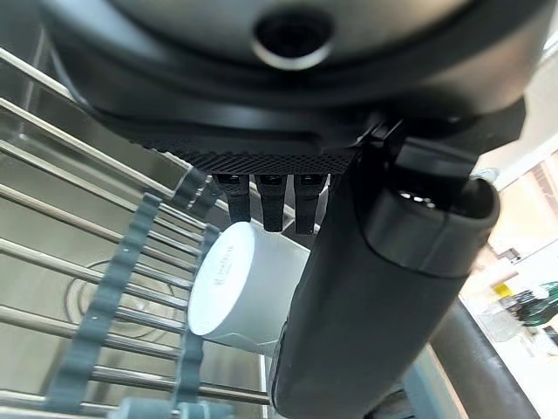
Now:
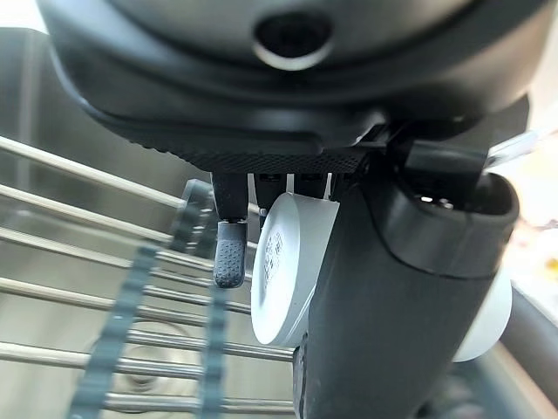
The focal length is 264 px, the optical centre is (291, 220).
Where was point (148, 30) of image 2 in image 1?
on the gripper
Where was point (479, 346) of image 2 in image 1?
hidden
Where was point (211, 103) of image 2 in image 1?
on the gripper
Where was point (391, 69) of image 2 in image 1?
on the gripper
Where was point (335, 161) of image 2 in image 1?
on the gripper
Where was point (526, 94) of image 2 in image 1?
on the gripper
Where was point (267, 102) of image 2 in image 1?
on the gripper
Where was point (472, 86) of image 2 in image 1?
on the gripper
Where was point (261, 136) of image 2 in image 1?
on the gripper
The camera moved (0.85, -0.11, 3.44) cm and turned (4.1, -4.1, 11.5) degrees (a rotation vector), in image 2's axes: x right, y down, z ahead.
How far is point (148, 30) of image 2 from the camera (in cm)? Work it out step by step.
Same point in image 1: it moves with the camera, so can't triangulate
Depth ≈ 4.4 cm
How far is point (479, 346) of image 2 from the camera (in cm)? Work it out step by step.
Same point in image 1: hidden, so can't triangulate
Depth ≈ 11.3 cm
